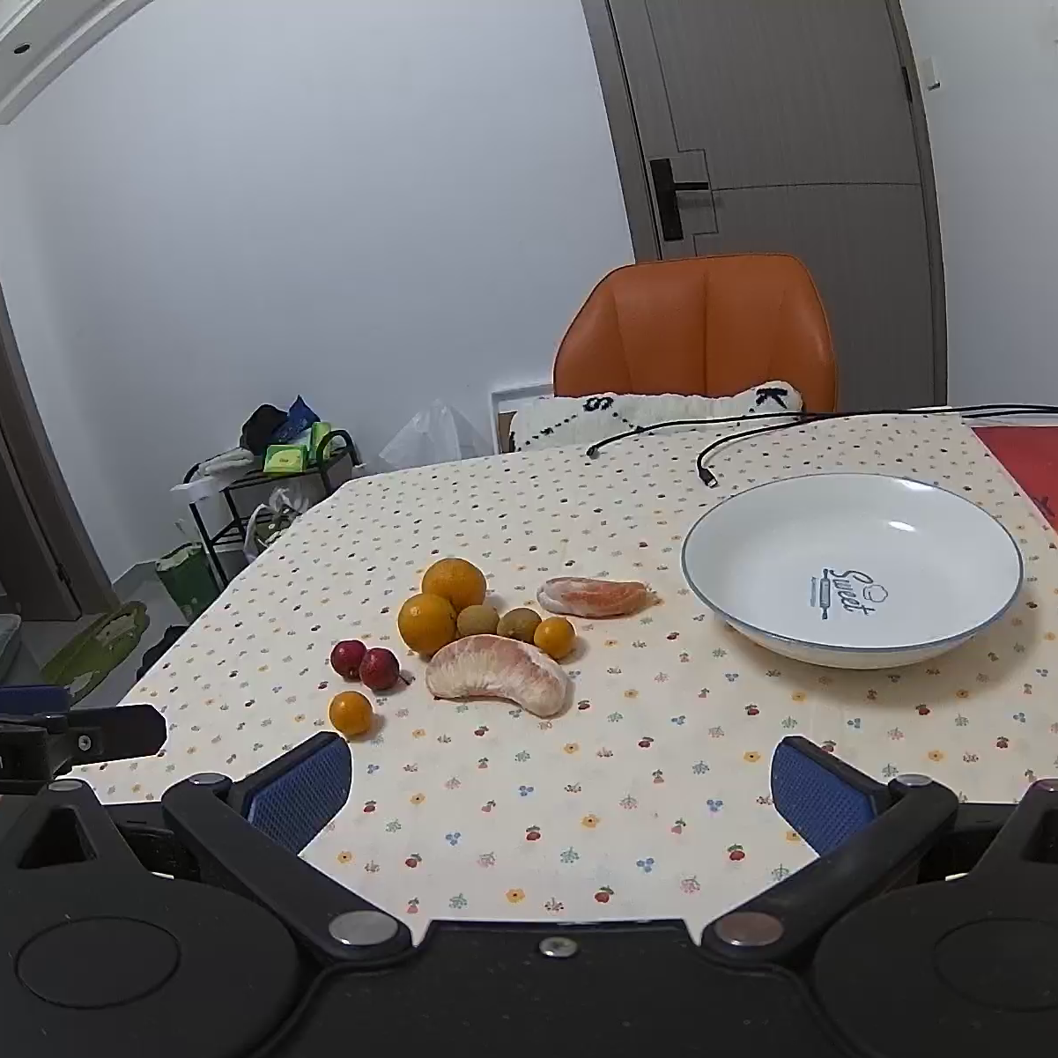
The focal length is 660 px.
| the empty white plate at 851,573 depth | 39.5 centimeters. |
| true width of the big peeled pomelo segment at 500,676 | 3.6 centimeters. |
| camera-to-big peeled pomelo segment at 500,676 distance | 36.6 centimeters. |
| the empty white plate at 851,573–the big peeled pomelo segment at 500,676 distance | 23.0 centimeters. |
